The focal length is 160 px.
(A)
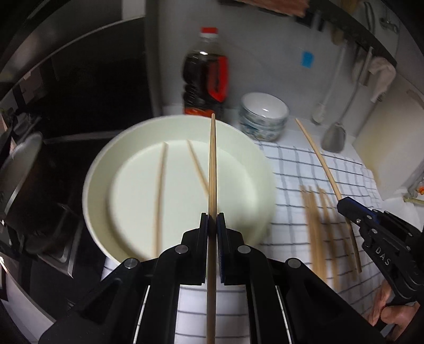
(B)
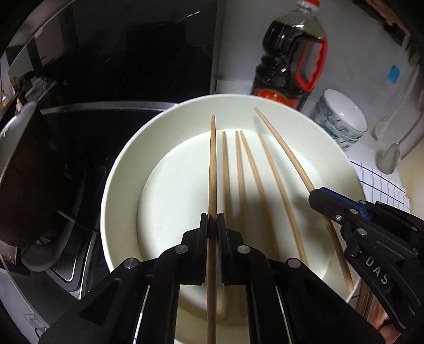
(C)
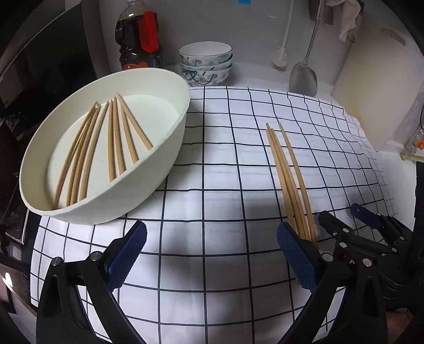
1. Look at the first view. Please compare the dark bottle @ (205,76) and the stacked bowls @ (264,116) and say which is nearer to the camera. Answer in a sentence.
The nearer to the camera, of the dark bottle @ (205,76) and the stacked bowls @ (264,116), is the dark bottle.
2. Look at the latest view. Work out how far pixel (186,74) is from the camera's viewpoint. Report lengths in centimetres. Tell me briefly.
The image puts pixel (186,74) at a depth of 29.3 centimeters.
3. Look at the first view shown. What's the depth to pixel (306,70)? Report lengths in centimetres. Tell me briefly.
The z-distance from the camera to pixel (306,70) is 31.1 centimeters.
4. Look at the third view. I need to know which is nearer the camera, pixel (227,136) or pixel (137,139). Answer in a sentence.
Weighing pixel (227,136) against pixel (137,139) for camera distance, the nearer is pixel (137,139).
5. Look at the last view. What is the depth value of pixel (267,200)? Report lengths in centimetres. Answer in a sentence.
The estimated depth of pixel (267,200) from the camera is 19.4 centimeters.
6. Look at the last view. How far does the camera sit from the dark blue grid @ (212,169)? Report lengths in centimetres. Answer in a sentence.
From where the picture was taken, the dark blue grid @ (212,169) is about 21.3 centimeters away.
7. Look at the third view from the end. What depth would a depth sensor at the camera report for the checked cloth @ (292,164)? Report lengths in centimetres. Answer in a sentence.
The range from the camera to the checked cloth @ (292,164) is 35.0 centimeters.
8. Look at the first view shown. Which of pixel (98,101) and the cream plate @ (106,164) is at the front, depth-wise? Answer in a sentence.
Looking at pixel (98,101) and the cream plate @ (106,164), the camera sits closer to the cream plate @ (106,164).
